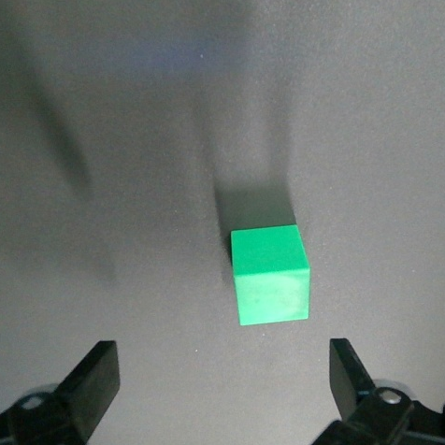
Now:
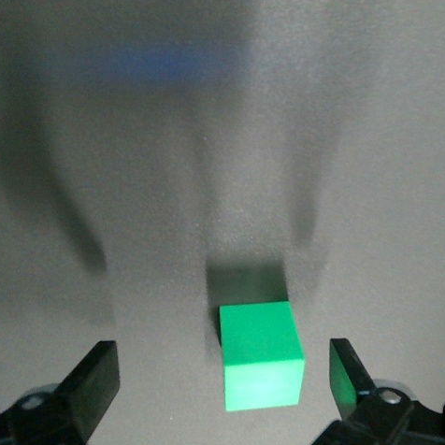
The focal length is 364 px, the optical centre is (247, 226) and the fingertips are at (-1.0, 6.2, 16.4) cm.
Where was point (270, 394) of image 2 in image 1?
[281, 305]
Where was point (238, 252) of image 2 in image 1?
[244, 176]
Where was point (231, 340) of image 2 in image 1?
[241, 256]
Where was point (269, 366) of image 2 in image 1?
[278, 276]
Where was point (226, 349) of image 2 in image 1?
[236, 262]
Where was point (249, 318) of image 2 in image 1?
[258, 239]
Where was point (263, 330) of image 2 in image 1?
[271, 247]
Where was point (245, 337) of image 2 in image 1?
[255, 254]
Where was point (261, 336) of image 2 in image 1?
[270, 252]
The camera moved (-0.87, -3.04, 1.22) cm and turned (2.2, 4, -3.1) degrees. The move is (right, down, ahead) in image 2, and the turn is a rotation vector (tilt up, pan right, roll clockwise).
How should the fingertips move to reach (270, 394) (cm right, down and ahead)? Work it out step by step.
In image 1: (281, 305)
Lens distortion: small
Without the rotation = (281, 305) rotated by (-2.2, -4, 3.1) degrees = (251, 320)
Shift in y = 320 − 394 = -74 px
Pixels from centre = 320 − 226 = 94 px
Depth = (focal length × move down − pixels from centre × move ahead) ÷ shift = (364 × (-3.04) − 94 × 1.22) ÷ (-74) = (-1106.56 − 114.68) ÷ (-74) = -1221.24 ÷ (-74) = 16.5 cm
Right of the camera = (x − centre x) × depth ÷ focal length = (270 − 247) × 16.5 ÷ 364 = 1.0 cm
Down from the camera = (y − centre y) × depth ÷ focal length = (394 − 226) × 16.5 ÷ 364 = 7.6 cm
From the fingertips = (right, down, depth) − fingertips = (1.0, 7.6, 16.5) − (-1.0, 6.2, 16.4) = (2.0, 1.4, 0.1) cm
Would the fingertips close on that exact spot? maybe
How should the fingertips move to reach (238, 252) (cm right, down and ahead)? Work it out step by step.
In image 1: (244, 176)
Lens distortion: small
Without the rotation = (244, 176) rotated by (-2.2, -4, 3.1) degrees = (221, 189)
Shift in y = 189 − 252 = -63 px
Pixels from centre = 189 − 226 = -37 px
Depth = (focal length × move down − pixels from centre × move ahead) ÷ shift = (364 × (-3.04) − (-37) × 1.22) ÷ (-63) = (-1106.56 − (-45.14)) ÷ (-63) = -1061.42 ÷ (-63) = 16.8 cm
Right of the camera = (x − centre x) × depth ÷ focal length = (238 − 247) × 16.8 ÷ 364 = -0.4 cm
Down from the camera = (y − centre y) × depth ÷ focal length = (252 − 226) × 16.8 ÷ 364 = 1.2 cm
From the fingertips = (right, down, depth) − fingertips = (-0.4, 1.2, 16.8) − (-1.0, 6.2, 16.4) = (0.6, -5.0, 0.4) cm
Would the fingertips close on that exact spot? no
